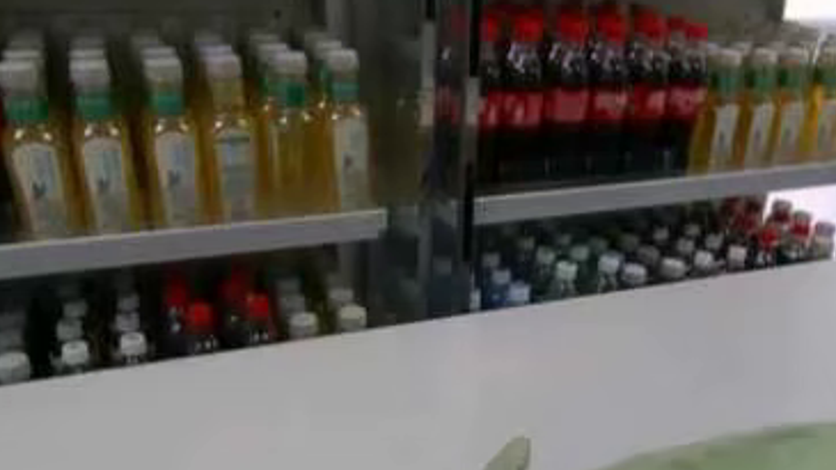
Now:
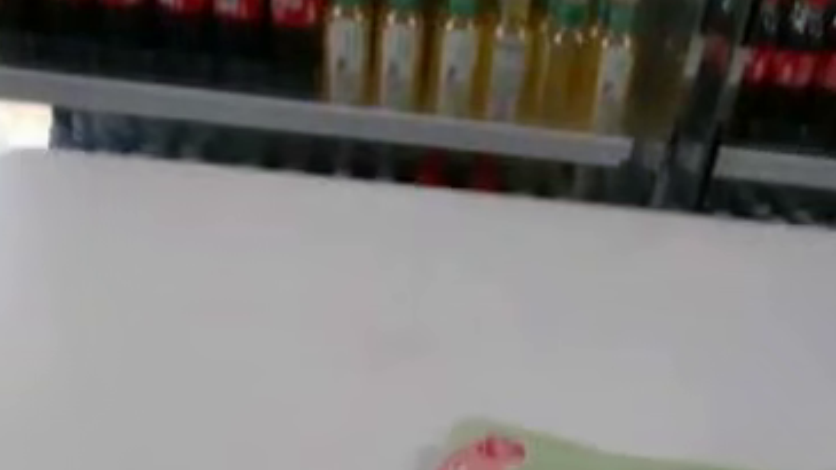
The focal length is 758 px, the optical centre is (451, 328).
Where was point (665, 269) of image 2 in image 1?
[462, 410]
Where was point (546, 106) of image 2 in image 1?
[287, 193]
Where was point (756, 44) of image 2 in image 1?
[484, 92]
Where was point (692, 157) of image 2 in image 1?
[449, 212]
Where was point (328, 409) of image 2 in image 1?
out of view
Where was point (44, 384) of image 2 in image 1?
out of view
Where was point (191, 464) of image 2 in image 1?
out of view
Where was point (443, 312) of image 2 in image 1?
out of view
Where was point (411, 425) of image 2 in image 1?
out of view
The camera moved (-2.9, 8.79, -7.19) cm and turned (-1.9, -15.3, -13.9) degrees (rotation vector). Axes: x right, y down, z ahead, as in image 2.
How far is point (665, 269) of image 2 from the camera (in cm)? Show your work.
Match in image 1: (462, 410)
Lens distortion: small
With the camera's turn undone = (462, 410) rotated by (1.9, 15.3, 13.9) degrees = (650, 413)
Shift in y = 413 − 269 = 144 px
Pixels from centre = 413 − 328 = 85 px
Depth = (focal length × move down − pixels from centre × move ahead) / shift = (758 × 8.79 − 85 × (-7.19)) / 144 = (6662.82 − (-611.15)) / 144 = 7273.97 / 144 = 50.5 cm
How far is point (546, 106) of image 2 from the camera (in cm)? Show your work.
Match in image 1: (287, 193)
Lens distortion: small
With the camera's turn undone = (287, 193) rotated by (1.9, 15.3, 13.9) degrees = (529, 158)
Shift in y = 158 − 106 = 52 px
Pixels from centre = 158 − 328 = -170 px
Depth = (focal length × move down − pixels from centre × move ahead) / shift = (758 × 8.79 − (-170) × (-7.19)) / 52 = (6662.82 − 1222.3) / 52 = 5440.52 / 52 = 104.6 cm
